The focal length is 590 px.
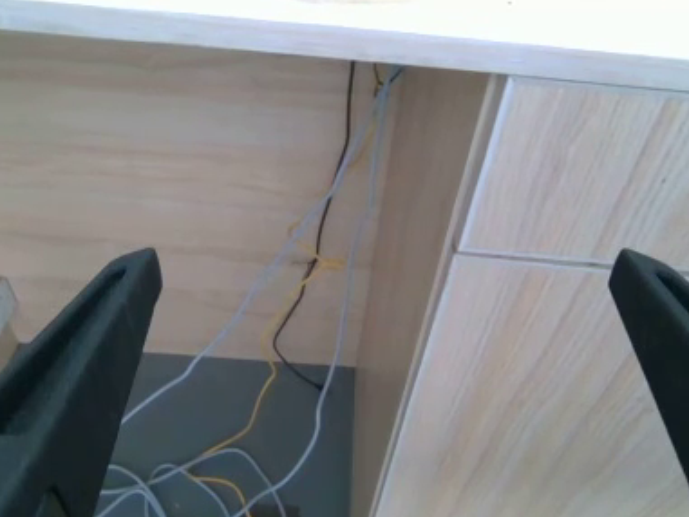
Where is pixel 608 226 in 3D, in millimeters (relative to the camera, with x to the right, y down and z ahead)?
(182, -21, 413)

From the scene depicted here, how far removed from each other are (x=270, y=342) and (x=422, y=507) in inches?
23.43

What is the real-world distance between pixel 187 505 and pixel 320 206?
57.5cm

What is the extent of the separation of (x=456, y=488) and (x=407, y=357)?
0.20m

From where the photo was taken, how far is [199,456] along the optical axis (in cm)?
108.0

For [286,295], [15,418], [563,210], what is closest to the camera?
[15,418]

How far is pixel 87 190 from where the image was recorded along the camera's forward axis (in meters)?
0.96

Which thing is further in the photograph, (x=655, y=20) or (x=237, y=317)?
(x=237, y=317)

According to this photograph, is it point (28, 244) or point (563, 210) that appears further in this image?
point (28, 244)

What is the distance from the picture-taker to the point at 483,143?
0.36 metres

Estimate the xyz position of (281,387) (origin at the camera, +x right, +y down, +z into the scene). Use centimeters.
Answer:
(-13.0, 26.1, 117.4)

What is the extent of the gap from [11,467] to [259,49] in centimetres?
28.9

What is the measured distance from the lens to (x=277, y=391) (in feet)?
3.84

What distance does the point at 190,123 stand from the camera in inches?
34.12

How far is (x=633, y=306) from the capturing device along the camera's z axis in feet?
0.41

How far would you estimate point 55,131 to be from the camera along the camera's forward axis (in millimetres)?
885

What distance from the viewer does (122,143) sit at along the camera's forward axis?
894mm

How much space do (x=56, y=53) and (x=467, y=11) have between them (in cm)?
67.3

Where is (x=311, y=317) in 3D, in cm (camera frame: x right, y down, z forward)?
(-6.6, 11.5, 113.0)

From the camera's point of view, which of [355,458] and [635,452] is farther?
[355,458]

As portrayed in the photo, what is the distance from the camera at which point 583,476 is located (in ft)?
1.97

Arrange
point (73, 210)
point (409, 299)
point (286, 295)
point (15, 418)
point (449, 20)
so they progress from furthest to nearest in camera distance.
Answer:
point (286, 295) > point (73, 210) > point (409, 299) > point (449, 20) > point (15, 418)

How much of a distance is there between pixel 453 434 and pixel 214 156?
55.8cm
